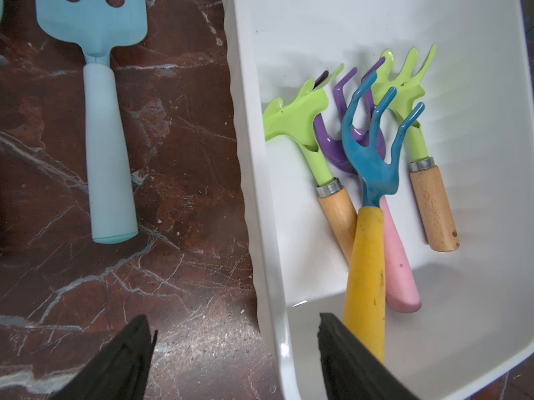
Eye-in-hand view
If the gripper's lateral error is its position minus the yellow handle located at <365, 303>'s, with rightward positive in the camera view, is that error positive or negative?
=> Negative.
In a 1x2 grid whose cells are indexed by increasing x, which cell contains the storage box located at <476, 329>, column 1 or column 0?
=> Column 1.
